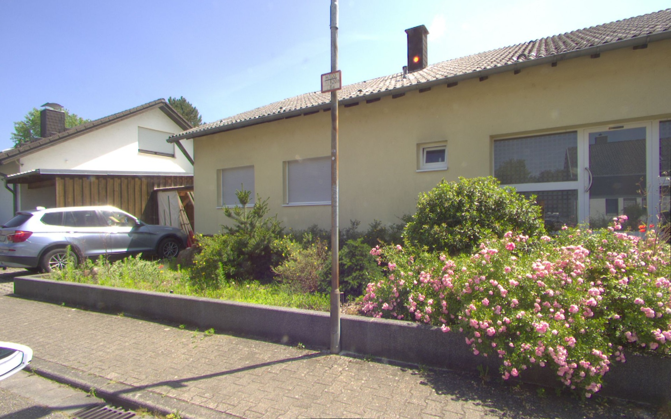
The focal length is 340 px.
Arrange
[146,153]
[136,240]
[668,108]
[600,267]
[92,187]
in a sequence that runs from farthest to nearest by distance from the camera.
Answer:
[146,153] > [92,187] > [136,240] > [668,108] > [600,267]

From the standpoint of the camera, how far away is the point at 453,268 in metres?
3.66

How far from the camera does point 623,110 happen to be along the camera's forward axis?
5842 mm

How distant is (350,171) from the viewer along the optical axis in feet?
28.0

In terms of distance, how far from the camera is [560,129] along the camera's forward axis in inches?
252

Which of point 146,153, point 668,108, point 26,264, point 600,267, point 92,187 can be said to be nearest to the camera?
point 600,267

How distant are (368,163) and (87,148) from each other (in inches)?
518

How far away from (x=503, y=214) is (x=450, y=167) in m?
3.09

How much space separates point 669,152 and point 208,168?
11.4 meters

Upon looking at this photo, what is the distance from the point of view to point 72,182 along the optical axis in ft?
37.2

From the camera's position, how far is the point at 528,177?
690 centimetres

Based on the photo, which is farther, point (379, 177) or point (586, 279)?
point (379, 177)

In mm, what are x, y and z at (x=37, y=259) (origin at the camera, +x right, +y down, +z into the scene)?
(-7063, 1000, 8136)

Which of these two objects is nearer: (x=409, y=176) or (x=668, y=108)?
(x=668, y=108)

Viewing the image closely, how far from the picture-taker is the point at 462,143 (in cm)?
717

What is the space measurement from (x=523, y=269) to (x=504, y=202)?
1.33 m

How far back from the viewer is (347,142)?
28.3 feet

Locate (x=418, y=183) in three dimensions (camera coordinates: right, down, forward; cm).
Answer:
(185, -71, 769)

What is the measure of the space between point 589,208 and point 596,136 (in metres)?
1.29

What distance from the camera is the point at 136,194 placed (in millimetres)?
13149

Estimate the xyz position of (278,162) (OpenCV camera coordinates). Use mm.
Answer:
(-1658, -1457, 9814)

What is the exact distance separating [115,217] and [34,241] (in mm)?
2835

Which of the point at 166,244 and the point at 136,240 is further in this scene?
the point at 166,244
